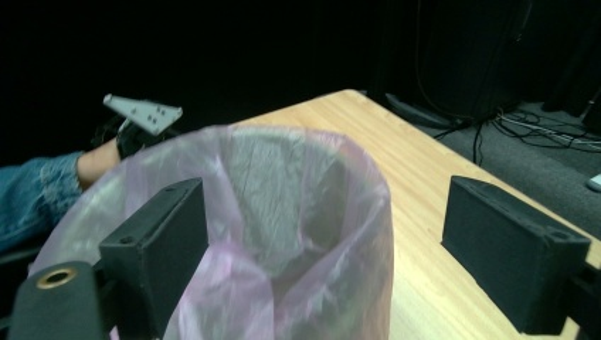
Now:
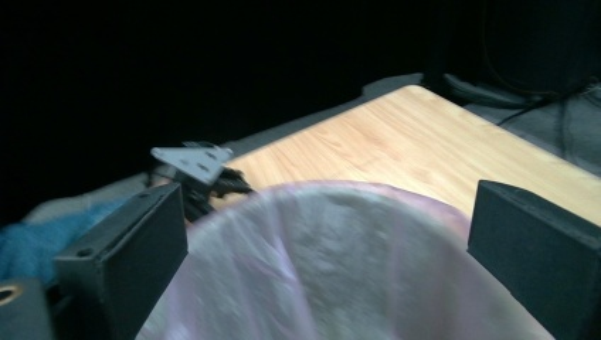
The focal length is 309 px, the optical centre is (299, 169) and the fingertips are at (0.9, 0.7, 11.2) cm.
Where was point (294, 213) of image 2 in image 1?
[231, 147]
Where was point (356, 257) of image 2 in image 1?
[277, 180]
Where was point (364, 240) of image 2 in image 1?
[285, 168]
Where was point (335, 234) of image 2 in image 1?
[262, 164]
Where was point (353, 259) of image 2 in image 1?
[274, 182]
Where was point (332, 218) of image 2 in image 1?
[262, 153]
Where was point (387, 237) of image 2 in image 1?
[302, 165]
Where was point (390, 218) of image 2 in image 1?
[305, 151]
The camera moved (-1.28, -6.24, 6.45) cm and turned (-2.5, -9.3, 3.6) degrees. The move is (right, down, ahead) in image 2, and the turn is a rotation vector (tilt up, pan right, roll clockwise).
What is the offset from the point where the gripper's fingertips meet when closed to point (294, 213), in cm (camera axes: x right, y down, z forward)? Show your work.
In image 1: (231, 147)
Lens distortion: small
Without the rotation = (231, 147) rotated by (2.5, 9.3, -3.6) degrees = (280, 137)
Parallax in y = 137 - 213 = -76 px
Pixels from centre = 137 - 169 = -32 px
Depth = (focal length * move down - pixels from centre * move ahead) / parallax = (309 * (-6.24) - (-32) * 6.45) / (-76) = (-1928.16 - (-206.4)) / (-76) = -1721.76 / (-76) = 22.7 cm
Right of the camera = (x - centre x) * depth / focal length = (294 - 299) * 22.7 / 309 = -0.4 cm
Down from the camera = (y - centre y) * depth / focal length = (213 - 169) * 22.7 / 309 = 3.2 cm
Offset = (right, down, depth) - fingertips = (-0.4, 3.2, 22.7) - (0.9, 0.7, 11.2) = (-1.3, 2.5, 11.5) cm
Is that point where the fingertips would close? no
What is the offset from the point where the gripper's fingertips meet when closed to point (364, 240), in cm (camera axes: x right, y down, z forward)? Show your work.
In image 1: (285, 168)
Lens distortion: small
Without the rotation = (285, 168) rotated by (2.5, 9.3, -3.6) degrees = (335, 154)
Parallax in y = 154 - 240 = -86 px
Pixels from centre = 154 - 169 = -15 px
Depth = (focal length * move down - pixels from centre * move ahead) / parallax = (309 * (-6.24) - (-15) * 6.45) / (-86) = (-1928.16 - (-96.75)) / (-86) = -1831.41 / (-86) = 21.3 cm
Right of the camera = (x - centre x) * depth / focal length = (364 - 299) * 21.3 / 309 = 4.5 cm
Down from the camera = (y - centre y) * depth / focal length = (240 - 169) * 21.3 / 309 = 4.9 cm
Offset = (right, down, depth) - fingertips = (4.5, 4.9, 21.3) - (0.9, 0.7, 11.2) = (3.6, 4.2, 10.1) cm
Is that point where the fingertips would close? no
